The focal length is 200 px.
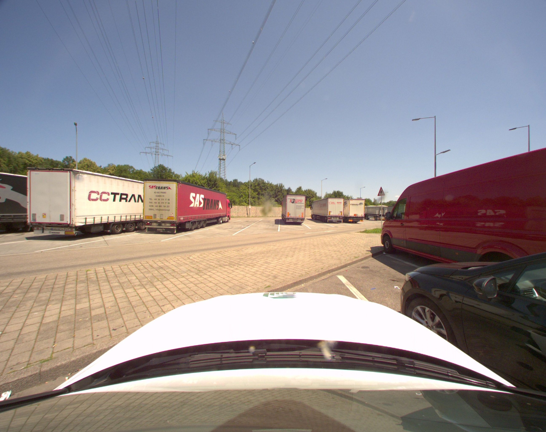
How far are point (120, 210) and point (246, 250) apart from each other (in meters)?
12.4

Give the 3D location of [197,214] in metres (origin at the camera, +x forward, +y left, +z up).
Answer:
(18.58, 7.25, 0.05)

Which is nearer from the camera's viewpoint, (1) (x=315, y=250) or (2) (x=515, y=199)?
(2) (x=515, y=199)

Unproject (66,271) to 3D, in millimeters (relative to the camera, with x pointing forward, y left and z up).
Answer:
(5494, 5671, -1502)

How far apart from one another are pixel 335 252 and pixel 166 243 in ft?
28.6

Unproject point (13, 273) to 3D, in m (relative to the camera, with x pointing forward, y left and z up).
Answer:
(5.41, 6.99, -1.53)

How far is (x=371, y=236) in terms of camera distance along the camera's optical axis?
40.6 feet

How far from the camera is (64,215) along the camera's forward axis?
1144cm

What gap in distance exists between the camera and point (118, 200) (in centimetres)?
1459

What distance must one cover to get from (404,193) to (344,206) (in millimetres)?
25223

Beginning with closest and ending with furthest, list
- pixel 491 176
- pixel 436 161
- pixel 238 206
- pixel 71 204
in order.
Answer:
1. pixel 491 176
2. pixel 71 204
3. pixel 436 161
4. pixel 238 206

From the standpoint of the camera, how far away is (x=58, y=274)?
465 centimetres

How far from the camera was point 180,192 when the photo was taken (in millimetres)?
15480

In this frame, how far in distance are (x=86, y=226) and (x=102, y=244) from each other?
341 centimetres

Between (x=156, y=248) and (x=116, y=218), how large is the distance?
318 inches

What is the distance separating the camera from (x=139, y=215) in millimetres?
16761

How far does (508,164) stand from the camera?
361cm

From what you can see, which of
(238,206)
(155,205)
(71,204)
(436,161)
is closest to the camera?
(71,204)

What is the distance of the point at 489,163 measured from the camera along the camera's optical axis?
13.1 feet

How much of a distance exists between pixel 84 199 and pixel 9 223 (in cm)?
782

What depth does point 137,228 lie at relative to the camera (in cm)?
1689

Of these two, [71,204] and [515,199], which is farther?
[71,204]
